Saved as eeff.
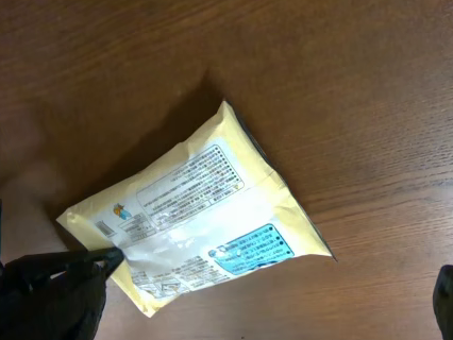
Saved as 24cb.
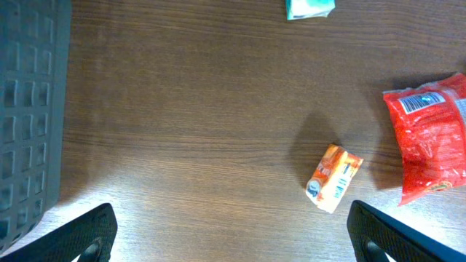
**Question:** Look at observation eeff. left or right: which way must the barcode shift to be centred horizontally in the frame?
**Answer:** right

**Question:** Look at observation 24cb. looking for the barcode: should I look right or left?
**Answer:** right

